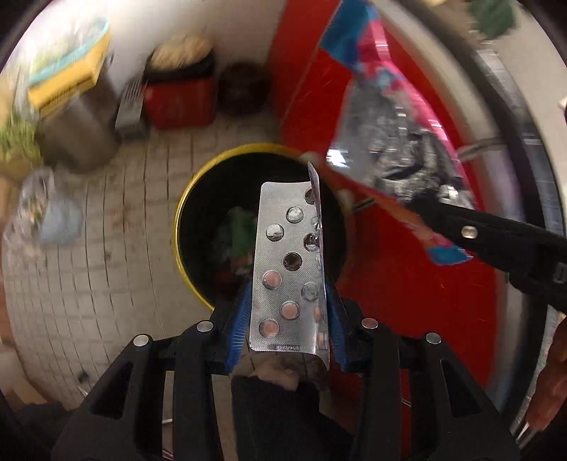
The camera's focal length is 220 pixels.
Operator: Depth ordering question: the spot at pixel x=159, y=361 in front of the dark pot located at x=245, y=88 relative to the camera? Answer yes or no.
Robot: Yes
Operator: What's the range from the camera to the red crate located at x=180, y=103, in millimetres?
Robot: 648
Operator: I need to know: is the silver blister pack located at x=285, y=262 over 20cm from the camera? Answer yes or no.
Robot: No
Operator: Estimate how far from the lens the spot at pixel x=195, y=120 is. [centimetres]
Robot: 77.3
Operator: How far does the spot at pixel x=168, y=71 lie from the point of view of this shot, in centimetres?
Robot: 51.3
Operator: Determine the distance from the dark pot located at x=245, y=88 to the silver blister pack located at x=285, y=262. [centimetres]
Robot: 84.5
